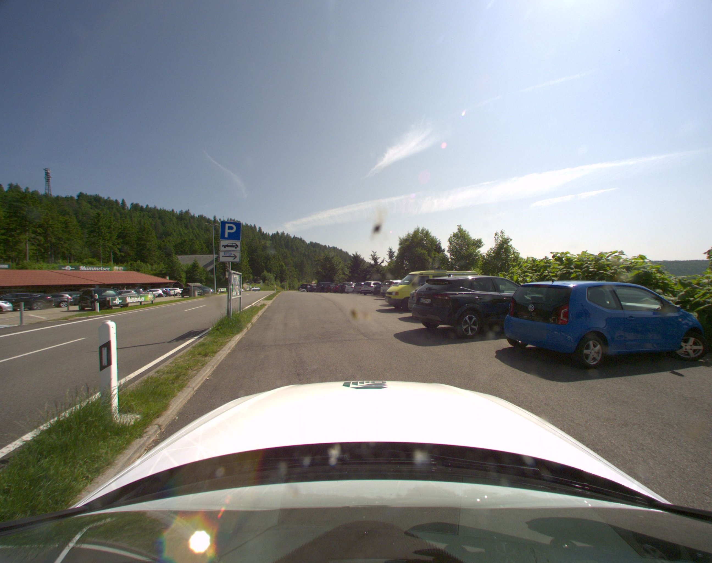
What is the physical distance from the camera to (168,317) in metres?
12.7

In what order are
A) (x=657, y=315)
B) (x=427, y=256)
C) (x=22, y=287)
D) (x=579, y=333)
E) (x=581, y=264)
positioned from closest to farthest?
(x=579, y=333) → (x=657, y=315) → (x=581, y=264) → (x=427, y=256) → (x=22, y=287)

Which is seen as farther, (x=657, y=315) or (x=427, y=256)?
(x=427, y=256)

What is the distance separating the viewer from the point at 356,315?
1129cm

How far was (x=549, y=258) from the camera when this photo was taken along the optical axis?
1050 cm

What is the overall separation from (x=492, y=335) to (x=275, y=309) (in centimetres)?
1153

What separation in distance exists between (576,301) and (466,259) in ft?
93.0

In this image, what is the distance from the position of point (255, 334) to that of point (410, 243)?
2958 centimetres

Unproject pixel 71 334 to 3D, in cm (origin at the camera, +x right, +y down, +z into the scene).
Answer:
(-961, 178, 883)

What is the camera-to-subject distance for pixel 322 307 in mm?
15582

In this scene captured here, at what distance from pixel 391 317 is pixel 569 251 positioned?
6.96 metres

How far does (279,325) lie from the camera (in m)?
9.22

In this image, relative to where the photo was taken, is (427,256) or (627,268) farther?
(427,256)

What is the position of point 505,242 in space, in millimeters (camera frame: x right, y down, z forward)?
(10141, -2596, 18668)

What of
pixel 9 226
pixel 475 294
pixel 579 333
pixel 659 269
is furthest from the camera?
pixel 9 226

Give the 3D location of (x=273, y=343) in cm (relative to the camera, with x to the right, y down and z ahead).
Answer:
(-221, 157, 673)

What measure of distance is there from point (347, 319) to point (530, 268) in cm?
827

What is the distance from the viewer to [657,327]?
189 inches

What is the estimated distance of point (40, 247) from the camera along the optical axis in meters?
77.7

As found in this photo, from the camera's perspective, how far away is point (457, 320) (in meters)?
6.76

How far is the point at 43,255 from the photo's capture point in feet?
252

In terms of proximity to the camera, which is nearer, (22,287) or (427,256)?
(427,256)

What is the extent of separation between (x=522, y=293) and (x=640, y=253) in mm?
5237
